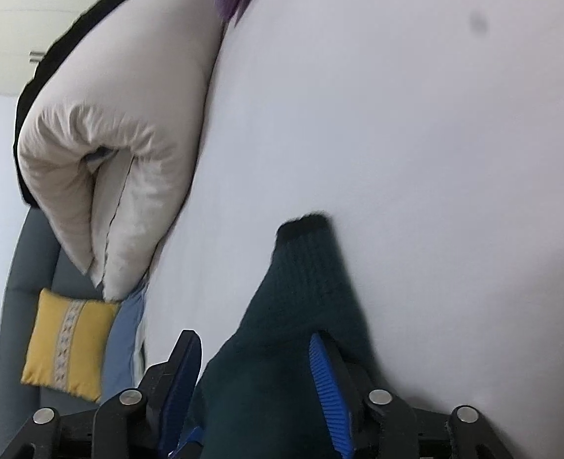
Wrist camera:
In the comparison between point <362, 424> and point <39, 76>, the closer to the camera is point <362, 424>.
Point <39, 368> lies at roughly 103 cm from the camera.
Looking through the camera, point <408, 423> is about 6 cm away.
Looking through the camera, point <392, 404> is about 7 cm away.
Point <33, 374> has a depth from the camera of 101 cm.
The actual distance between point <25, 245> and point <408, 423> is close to 204 cm.
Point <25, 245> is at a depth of 137 cm.
